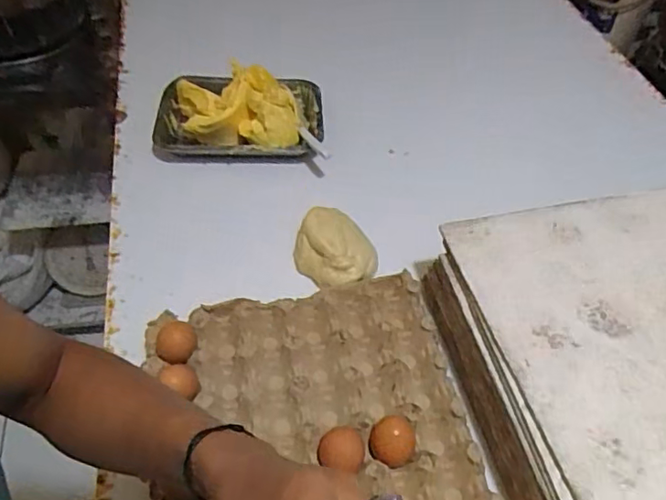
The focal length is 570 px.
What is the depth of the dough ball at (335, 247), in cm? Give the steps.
Endpoints: (293, 253), (377, 253)
True size ~ 11.0 cm
Apparent size = 377 - 293 = 84 px
Depth = focal length * true size / apparent size = 570 * 11.0 / 84 = 74.6 cm
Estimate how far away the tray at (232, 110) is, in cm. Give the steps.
Endpoints: (158, 110), (322, 112)
True size ~ 26.3 cm
Apparent size = sqrt((322 - 158)**2 + (112 - 110)**2) = 164 px
Depth = focal length * true size / apparent size = 570 * 26.3 / 164 = 91.4 cm
